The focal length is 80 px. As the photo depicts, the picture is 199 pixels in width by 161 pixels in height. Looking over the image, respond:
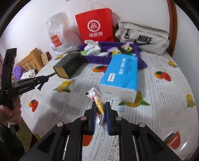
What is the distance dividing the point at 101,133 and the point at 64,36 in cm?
55.2

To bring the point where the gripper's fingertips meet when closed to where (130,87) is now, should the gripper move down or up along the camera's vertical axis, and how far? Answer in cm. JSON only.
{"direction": "up", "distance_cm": 3.0}

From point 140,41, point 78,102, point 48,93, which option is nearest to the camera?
point 78,102

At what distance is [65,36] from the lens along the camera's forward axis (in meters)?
0.399

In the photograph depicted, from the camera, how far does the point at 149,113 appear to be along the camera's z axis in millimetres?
154

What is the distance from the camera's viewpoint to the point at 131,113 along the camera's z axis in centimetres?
16.7

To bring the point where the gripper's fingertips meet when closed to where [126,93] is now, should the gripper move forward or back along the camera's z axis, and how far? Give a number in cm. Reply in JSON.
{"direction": "forward", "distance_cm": 3.4}

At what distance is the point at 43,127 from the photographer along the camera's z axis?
0.159 metres

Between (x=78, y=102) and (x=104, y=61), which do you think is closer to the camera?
(x=78, y=102)

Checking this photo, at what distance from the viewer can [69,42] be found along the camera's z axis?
443 millimetres

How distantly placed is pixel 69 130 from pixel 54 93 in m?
0.241

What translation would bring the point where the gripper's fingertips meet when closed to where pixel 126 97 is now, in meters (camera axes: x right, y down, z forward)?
(0.059, -0.006, 0.045)

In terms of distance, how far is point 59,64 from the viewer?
0.269m

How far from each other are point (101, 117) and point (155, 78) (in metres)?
0.245

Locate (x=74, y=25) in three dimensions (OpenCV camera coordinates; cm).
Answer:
(-22.4, -50.1, 47.9)

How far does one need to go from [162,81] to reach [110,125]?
0.873ft

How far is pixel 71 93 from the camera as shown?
0.787 ft

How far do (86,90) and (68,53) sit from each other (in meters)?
0.419

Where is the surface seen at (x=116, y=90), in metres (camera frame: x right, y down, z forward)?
(0.033, 0.015, 0.171)

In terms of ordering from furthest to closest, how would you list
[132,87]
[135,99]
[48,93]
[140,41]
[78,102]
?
[140,41], [48,93], [78,102], [135,99], [132,87]

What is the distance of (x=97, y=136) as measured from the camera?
0.142 metres

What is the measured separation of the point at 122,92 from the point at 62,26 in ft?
1.739

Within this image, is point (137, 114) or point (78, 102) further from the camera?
point (78, 102)

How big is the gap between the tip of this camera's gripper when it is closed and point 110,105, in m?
0.069

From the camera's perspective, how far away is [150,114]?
0.498 feet

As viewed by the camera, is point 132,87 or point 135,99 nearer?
point 132,87

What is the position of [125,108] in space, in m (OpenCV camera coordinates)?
(0.060, 0.062, 0.179)
